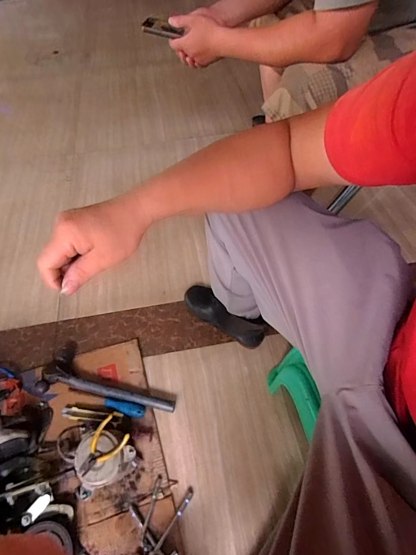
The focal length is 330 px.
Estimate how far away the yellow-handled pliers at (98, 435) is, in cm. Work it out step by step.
Edge pixels: (116, 413), (82, 476)
Physical size across the view ≈ 13.7 cm
Size in pixels = sqrt((116 - 82)^2 + (476 - 413)^2) = 72 px
Depth = focal length * physical size / size in pixels = 330 * 13.7 / 72 = 62.8 cm
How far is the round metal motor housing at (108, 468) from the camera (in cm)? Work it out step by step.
Edge pixels: (75, 473), (134, 446)
Physical size across the view ≈ 12.8 cm
Size in pixels = sqrt((134 - 75)^2 + (473 - 446)^2) = 65 px
Depth = focal length * physical size / size in pixels = 330 * 12.8 / 65 = 65.0 cm
